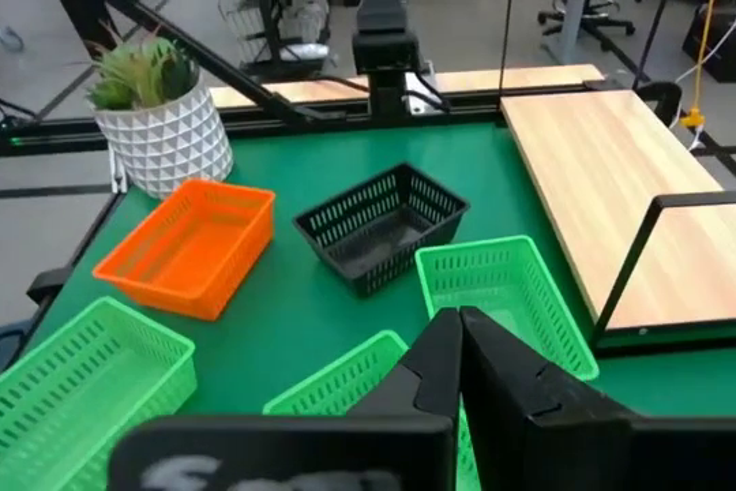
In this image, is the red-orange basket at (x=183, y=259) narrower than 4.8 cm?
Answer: no
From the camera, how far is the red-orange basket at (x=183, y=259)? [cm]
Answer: 48.2 cm from the camera.
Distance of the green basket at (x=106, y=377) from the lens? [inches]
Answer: That's 15.1 in.
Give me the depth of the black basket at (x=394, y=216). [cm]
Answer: The depth is 52.7 cm.
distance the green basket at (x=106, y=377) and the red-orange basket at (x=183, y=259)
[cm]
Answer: That's roughly 14.1 cm.
